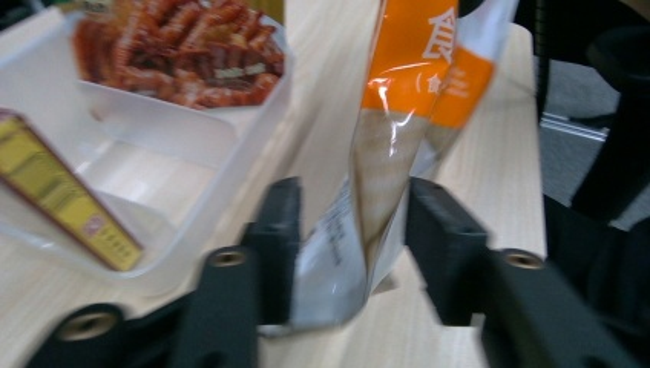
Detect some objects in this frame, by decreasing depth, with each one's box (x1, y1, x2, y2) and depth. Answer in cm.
1. black chair: [544, 25, 650, 366], 29.6 cm
2. white plastic bin: [0, 9, 293, 294], 27.2 cm
3. yellow box: [0, 109, 143, 271], 13.8 cm

